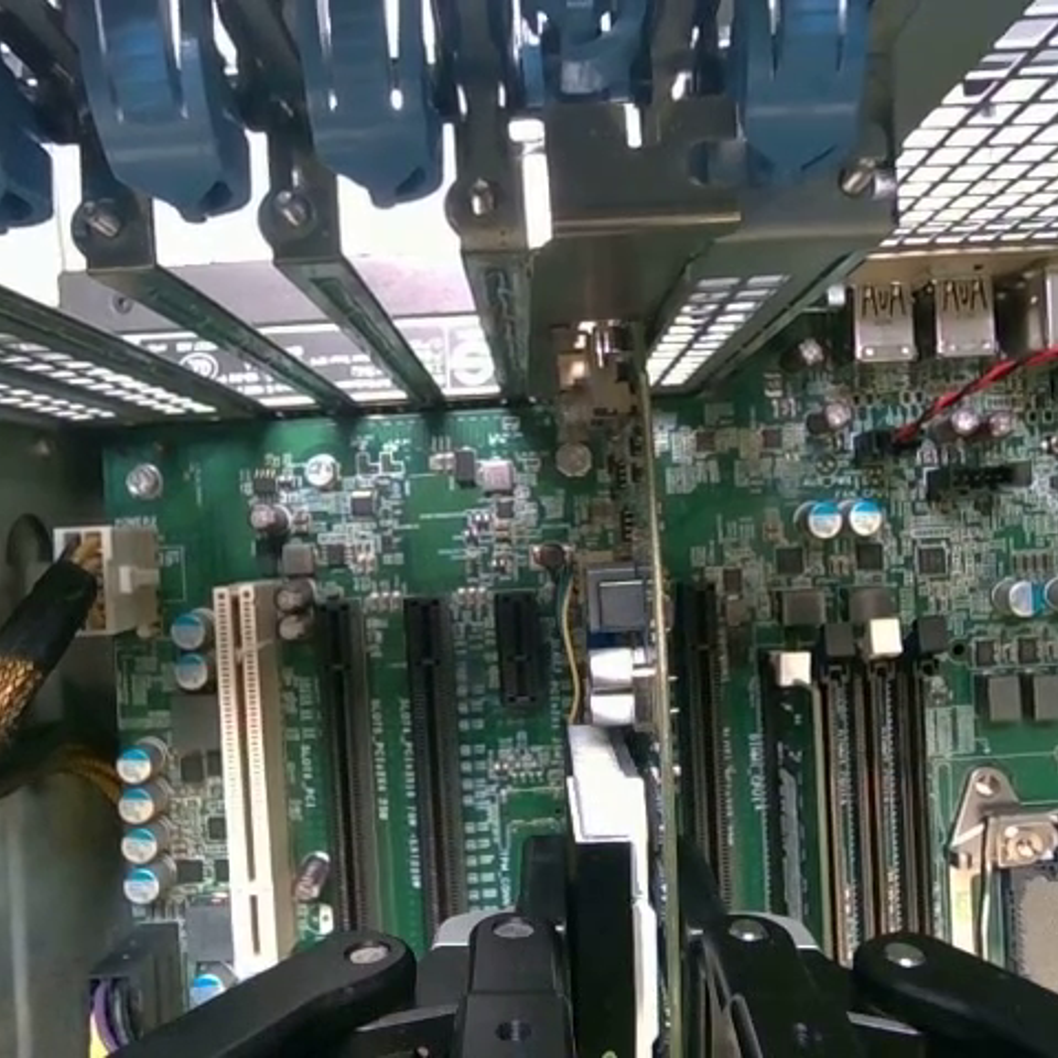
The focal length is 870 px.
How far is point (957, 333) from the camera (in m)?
0.188
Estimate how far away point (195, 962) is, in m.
0.200
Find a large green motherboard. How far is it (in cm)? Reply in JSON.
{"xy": [417, 532], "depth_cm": 20.4}
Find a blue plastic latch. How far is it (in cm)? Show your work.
Location: (373, 91)
Edge pixels: (310, 108), (430, 88)
Size in the image = sqrt((430 - 310)^2 + (108 - 88)^2) = 122 px
True size ≈ 1.1 cm
Depth = focal length * true size / size in the image = 870 * 1.1 / 122 = 7.8 cm
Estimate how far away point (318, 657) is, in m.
0.202
